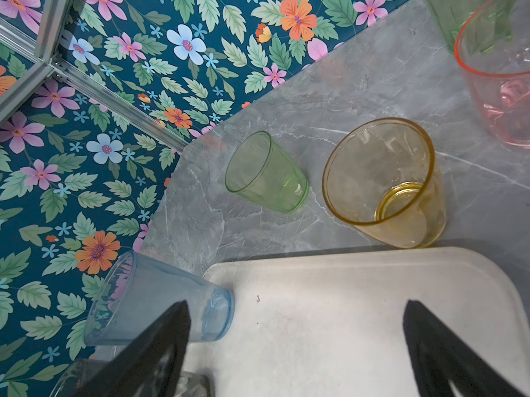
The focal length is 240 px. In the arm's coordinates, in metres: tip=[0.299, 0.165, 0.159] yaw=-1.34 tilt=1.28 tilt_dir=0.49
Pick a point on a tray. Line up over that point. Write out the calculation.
Tray: pixel (313, 340)
Going straight down, the gripper lands at: (418, 351)
Gap right in the image ≈ -0.093 m
Gap up in the image ≈ 0.016 m
Image right, in the arm's axes = (cos(yaw), sin(yaw)) = (cos(-1.34), sin(-1.34)) = (0.229, -0.973)
Image up, in the arm's axes = (-sin(yaw), cos(yaw)) = (0.973, 0.229)
Move = gap right × image right + gap up × image up = -0.093 × (0.229, -0.973) + 0.016 × (0.973, 0.229) = (-0.006, 0.094) m
Target = tip + move = (0.299, 0.165) + (-0.006, 0.094) = (0.293, 0.259) m
Length of the move = √((-0.006)² + 0.094²) = 0.094 m
Lined up already (within 0.02 m)? 0.094 ≥ 0.02, so no
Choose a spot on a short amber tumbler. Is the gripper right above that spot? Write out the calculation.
Short amber tumbler: pixel (382, 186)
Going straight down, the gripper lands at: (418, 351)
Gap right in the image ≈ 0.015 m, ignoring height (the point only appears left of the landing spot because of the viewpoint)
Gap up in the image ≈ 0.127 m
Image right, in the arm's axes = (cos(yaw), sin(yaw)) = (cos(-1.34), sin(-1.34)) = (0.229, -0.973)
Image up, in the arm's axes = (-sin(yaw), cos(yaw)) = (0.973, 0.229)
Move = gap right × image right + gap up × image up = 0.015 × (0.229, -0.973) + 0.127 × (0.973, 0.229) = (0.127, 0.014) m
Target = tip + move = (0.299, 0.165) + (0.127, 0.014) = (0.426, 0.179) m
Length of the move = √(0.127² + 0.014²) = 0.128 m
Lined up (within 0.02 m)? 0.128 ≥ 0.02, so no
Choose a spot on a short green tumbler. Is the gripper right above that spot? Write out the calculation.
Short green tumbler: pixel (263, 175)
Going straight down, the gripper lands at: (418, 351)
Gap right in the image ≈ -0.090 m
Gap up in the image ≈ 0.156 m
Image right, in the arm's axes = (cos(yaw), sin(yaw)) = (cos(-1.34), sin(-1.34)) = (0.229, -0.973)
Image up, in the arm's axes = (-sin(yaw), cos(yaw)) = (0.973, 0.229)
Move = gap right × image right + gap up × image up = -0.090 × (0.229, -0.973) + 0.156 × (0.973, 0.229) = (0.131, 0.123) m
Target = tip + move = (0.299, 0.165) + (0.131, 0.123) = (0.430, 0.288) m
Length of the move = √(0.131² + 0.123²) = 0.180 m
Lined up (within 0.02 m)? 0.180 ≥ 0.02, so no
